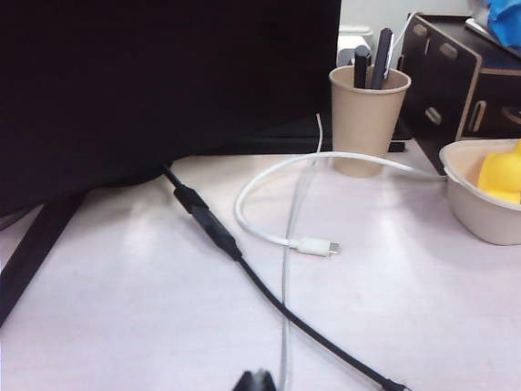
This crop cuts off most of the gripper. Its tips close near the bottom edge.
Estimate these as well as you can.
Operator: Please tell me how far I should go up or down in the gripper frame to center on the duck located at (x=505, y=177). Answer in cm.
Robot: Down by 6.1 cm
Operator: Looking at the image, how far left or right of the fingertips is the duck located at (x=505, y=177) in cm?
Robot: Right by 18.2 cm
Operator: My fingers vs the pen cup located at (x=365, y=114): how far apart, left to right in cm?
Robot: Right by 6.6 cm
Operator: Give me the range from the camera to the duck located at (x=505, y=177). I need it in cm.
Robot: 35.5 cm
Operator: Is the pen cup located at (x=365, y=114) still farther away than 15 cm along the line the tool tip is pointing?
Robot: Yes
